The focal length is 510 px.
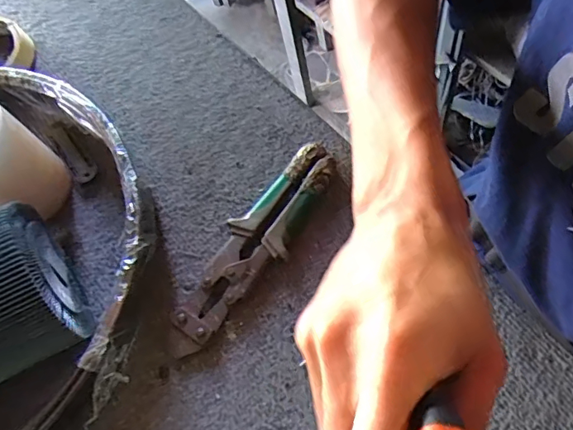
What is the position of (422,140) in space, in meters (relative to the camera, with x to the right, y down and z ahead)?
(0.068, -0.037, 0.244)

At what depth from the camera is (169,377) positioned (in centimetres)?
41.1

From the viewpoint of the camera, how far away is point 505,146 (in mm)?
307

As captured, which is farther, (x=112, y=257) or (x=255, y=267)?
(x=112, y=257)

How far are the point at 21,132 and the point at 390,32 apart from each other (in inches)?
12.89

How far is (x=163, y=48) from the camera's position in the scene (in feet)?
1.822

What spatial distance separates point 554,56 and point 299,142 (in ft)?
0.840

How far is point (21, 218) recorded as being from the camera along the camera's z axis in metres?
0.399

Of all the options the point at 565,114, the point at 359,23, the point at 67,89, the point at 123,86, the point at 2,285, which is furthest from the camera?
the point at 123,86

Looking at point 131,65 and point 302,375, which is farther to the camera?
point 131,65

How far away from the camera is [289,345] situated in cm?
40.5

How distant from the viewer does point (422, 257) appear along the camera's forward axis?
0.666 ft

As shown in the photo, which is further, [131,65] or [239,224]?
[131,65]

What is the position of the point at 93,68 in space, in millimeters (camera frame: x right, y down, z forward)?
(-206, -159, 559)

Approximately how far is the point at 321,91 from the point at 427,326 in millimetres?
1843

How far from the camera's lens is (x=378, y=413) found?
0.166m

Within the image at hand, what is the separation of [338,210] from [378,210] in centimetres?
19.6

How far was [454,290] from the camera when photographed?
0.631 ft

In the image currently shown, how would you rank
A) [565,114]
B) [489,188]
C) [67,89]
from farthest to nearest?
1. [67,89]
2. [489,188]
3. [565,114]

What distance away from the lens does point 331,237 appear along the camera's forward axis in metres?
0.433

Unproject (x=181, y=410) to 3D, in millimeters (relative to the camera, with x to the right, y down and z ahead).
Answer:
(-78, 147, 400)

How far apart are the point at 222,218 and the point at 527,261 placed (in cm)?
25.3

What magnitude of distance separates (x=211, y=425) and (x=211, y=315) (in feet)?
0.262
